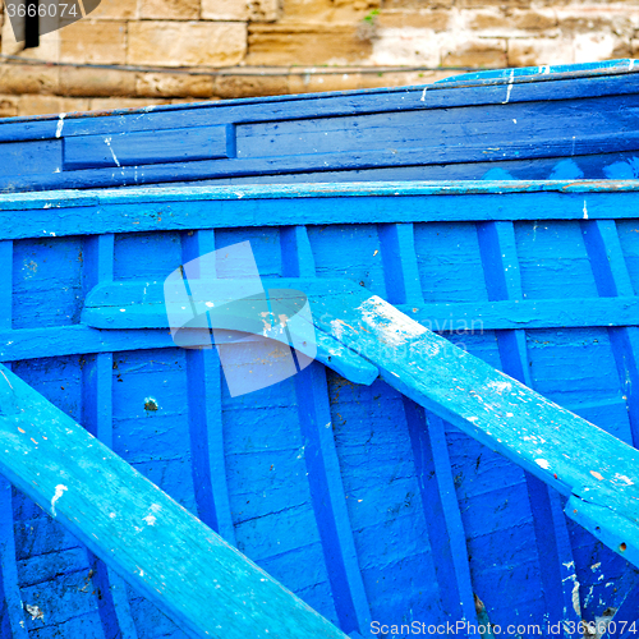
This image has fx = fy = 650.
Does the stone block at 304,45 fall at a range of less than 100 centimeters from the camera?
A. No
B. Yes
A

